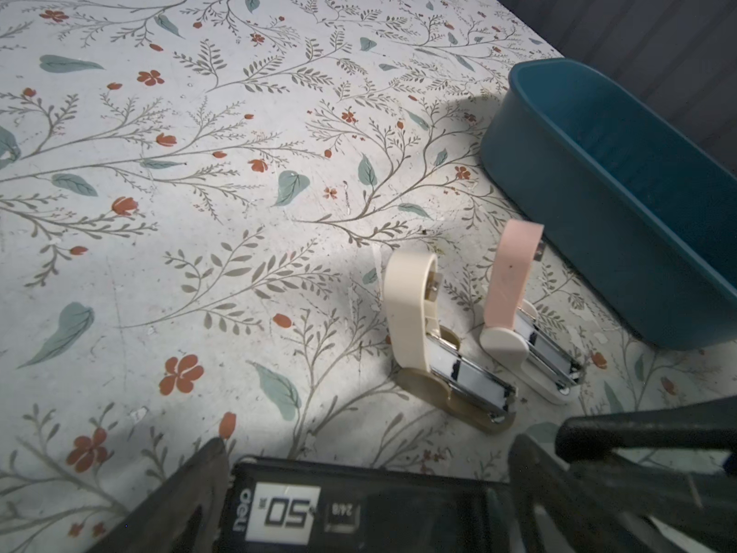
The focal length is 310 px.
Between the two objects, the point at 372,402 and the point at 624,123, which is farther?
the point at 624,123

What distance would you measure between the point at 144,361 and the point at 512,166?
26.6 cm

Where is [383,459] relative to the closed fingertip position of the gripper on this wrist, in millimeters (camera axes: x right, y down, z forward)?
(8, 27, 47)

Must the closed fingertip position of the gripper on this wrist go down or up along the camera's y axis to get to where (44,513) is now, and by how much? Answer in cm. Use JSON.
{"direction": "down", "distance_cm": 2.3}

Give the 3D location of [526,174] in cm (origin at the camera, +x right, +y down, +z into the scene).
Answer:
(12.2, -7.4, 24.0)

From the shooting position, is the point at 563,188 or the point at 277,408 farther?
the point at 563,188

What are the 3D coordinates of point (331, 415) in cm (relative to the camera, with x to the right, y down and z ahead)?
(-1.7, 6.0, 14.3)

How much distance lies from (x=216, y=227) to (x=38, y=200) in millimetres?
81

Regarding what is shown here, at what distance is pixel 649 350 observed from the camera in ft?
0.738

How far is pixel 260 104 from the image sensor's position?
0.236 meters

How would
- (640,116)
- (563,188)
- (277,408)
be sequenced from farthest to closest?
(640,116) > (563,188) > (277,408)

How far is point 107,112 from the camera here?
19.1 cm

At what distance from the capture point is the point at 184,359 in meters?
0.137

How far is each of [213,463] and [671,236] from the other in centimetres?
24.7

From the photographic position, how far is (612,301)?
228 millimetres

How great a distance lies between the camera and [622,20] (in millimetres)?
500

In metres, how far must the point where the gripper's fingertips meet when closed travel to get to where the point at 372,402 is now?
0.058

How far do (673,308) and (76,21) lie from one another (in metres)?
0.446

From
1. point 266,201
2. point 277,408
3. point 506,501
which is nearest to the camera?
point 506,501

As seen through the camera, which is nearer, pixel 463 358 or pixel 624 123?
pixel 463 358

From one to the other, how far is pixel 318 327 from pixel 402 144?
6.79 inches

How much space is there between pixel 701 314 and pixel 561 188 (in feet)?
0.353

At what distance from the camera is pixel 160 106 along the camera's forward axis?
20.6 cm

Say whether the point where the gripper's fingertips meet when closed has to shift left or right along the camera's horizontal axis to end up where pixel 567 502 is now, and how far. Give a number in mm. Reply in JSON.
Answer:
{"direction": "right", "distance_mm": 45}

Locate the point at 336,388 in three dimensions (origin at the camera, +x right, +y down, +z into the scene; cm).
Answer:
(-1.5, 5.0, 15.0)

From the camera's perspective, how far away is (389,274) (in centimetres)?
11.1

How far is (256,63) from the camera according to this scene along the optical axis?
26.0cm
